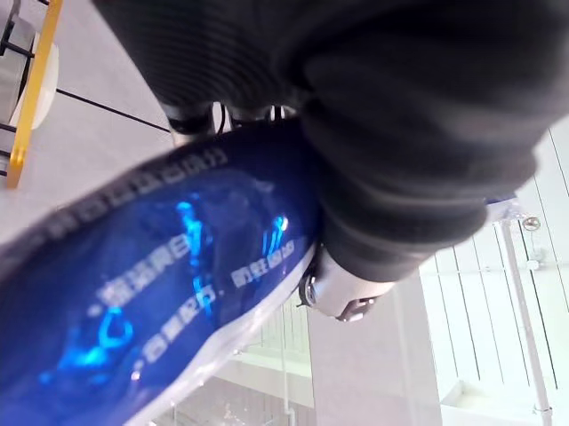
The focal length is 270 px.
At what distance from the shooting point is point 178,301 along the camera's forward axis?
0.09 meters

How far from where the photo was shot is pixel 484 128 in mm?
71

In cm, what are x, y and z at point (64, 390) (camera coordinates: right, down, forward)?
(-5.9, 4.4, 6.9)

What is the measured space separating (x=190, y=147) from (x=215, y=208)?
1.7cm

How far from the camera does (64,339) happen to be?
7.1cm

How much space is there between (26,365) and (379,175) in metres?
0.10

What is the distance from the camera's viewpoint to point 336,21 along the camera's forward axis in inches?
2.38

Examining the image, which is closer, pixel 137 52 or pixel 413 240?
pixel 137 52

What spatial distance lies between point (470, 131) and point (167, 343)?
108 mm

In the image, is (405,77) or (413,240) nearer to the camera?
(405,77)

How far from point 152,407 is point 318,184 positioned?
0.08 metres

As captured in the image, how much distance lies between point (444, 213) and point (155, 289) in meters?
0.09

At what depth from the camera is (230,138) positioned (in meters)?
0.07

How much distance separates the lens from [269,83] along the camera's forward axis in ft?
0.22

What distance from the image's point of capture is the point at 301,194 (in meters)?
0.07

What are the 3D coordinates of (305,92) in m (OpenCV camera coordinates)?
(0.003, -0.032, 0.067)

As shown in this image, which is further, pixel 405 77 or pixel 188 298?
pixel 188 298

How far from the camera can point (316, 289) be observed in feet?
0.45

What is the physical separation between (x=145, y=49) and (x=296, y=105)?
0.04 meters

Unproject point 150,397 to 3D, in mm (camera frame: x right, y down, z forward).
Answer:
(-40, 49, 77)

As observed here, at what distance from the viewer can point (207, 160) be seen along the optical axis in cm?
6.9
